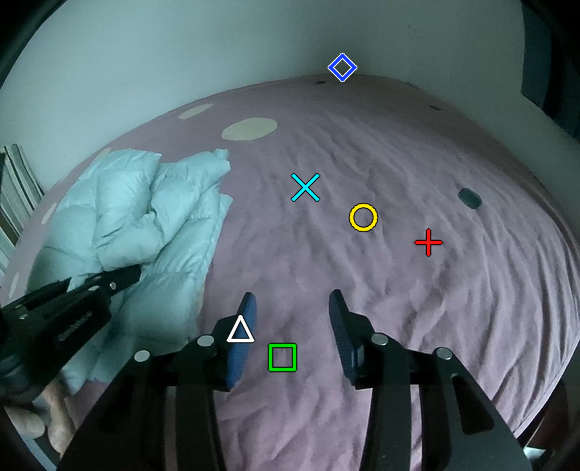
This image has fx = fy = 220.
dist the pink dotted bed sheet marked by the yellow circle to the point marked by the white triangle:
16.8 cm.
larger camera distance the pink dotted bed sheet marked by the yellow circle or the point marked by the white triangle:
The pink dotted bed sheet marked by the yellow circle.
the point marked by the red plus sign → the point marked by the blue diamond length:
83.4 cm.
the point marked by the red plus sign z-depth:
18.5 cm.
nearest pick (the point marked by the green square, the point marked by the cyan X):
The point marked by the green square.
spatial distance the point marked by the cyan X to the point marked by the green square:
18.1 cm.
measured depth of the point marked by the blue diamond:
65.3 cm.
